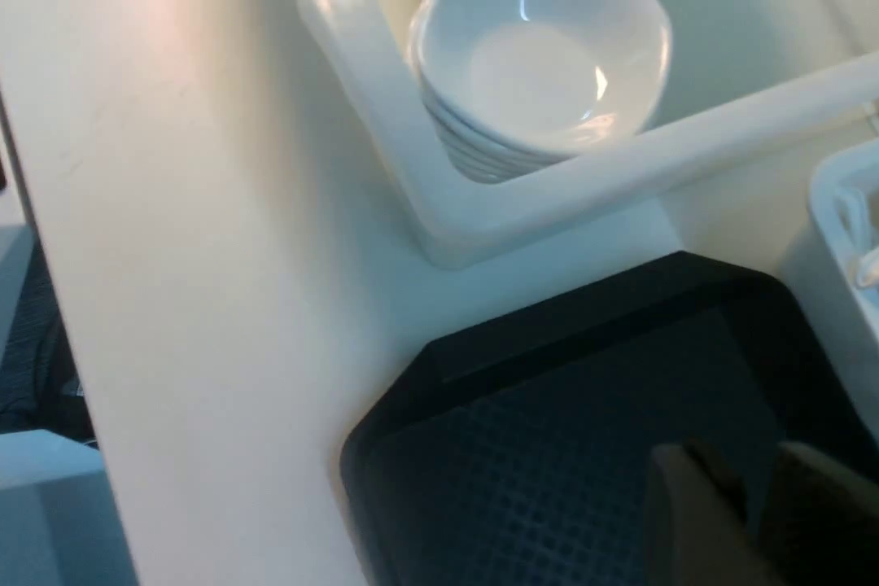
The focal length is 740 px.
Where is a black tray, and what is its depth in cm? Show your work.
Location: (496, 450)
Endpoints: (358, 527), (826, 358)
Span in pixels = √((826 - 358)² + (527 - 358)²) = 498 px
True span ≈ 28.6 cm
Depth = focal length × true span / span in pixels = 740 × 28.6 / 498 = 42.5 cm
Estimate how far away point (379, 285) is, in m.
0.429
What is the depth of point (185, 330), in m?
0.400
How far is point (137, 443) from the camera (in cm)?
37.9
